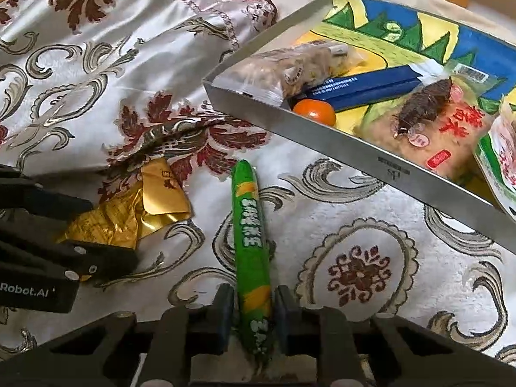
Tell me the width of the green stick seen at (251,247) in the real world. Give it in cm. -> Roughly 1.6 cm
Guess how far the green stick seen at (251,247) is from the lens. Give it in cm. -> Roughly 16.5 cm
